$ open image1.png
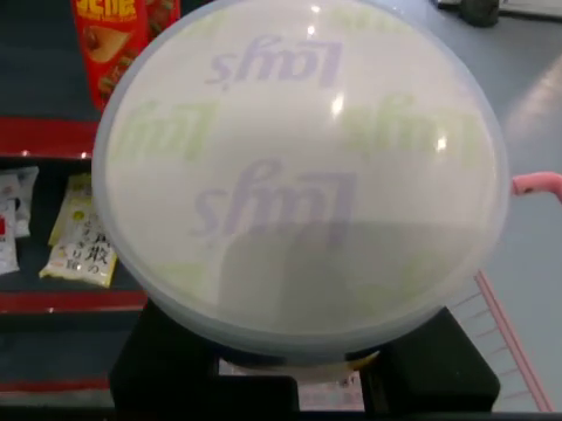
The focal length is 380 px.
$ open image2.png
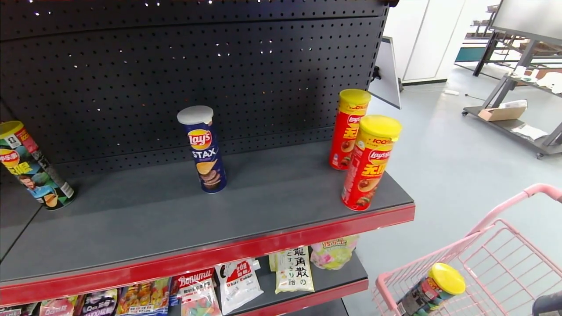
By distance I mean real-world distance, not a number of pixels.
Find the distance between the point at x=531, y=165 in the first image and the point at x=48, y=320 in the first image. About 2404 mm
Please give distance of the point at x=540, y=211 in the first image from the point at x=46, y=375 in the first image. About 2097 mm
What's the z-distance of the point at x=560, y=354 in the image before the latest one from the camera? About 1525 mm
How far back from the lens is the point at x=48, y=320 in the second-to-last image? About 1005 mm
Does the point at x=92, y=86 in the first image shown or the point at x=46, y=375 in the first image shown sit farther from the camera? The point at x=46, y=375 in the first image shown
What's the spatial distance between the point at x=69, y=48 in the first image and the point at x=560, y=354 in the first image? About 1826 mm
